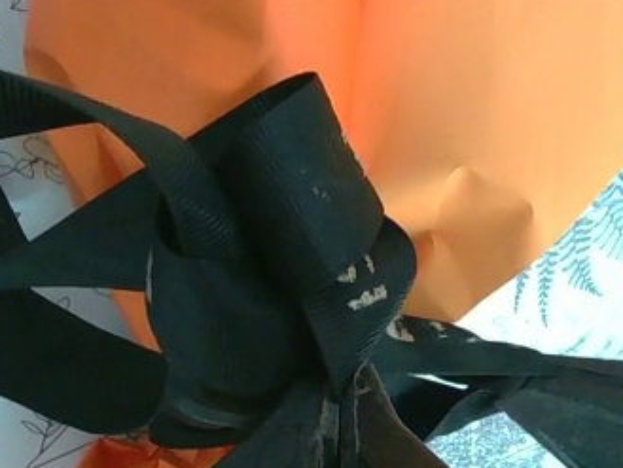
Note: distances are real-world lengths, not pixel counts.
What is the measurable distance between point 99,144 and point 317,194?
0.057 metres

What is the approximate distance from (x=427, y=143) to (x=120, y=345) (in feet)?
0.309

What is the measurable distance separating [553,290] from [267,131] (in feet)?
0.806

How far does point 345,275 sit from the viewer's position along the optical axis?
0.124 meters

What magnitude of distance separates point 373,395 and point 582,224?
0.241 meters

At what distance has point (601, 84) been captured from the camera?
0.447 feet

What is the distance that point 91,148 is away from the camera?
0.510 feet

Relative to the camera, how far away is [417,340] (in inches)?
5.82

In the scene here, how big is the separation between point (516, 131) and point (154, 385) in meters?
0.105

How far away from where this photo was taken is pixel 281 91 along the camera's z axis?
0.414 feet

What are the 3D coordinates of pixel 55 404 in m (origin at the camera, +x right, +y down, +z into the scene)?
(-0.063, 0.042, 0.182)

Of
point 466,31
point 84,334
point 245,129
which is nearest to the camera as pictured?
point 245,129

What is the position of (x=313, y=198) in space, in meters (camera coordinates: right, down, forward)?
(0.000, -0.006, 0.120)

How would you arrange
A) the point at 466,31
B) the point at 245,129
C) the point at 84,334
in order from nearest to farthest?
the point at 245,129, the point at 466,31, the point at 84,334

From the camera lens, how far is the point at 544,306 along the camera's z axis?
330mm

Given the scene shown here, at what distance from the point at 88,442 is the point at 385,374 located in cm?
10.4

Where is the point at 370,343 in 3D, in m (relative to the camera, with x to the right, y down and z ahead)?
(0.010, 0.019, 0.128)

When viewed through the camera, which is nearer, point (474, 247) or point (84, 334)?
point (474, 247)

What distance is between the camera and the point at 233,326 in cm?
12.9

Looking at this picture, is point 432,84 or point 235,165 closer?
point 235,165

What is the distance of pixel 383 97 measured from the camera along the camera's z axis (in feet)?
0.486

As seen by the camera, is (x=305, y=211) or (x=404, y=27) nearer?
(x=305, y=211)

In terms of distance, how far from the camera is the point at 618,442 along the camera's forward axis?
160 millimetres
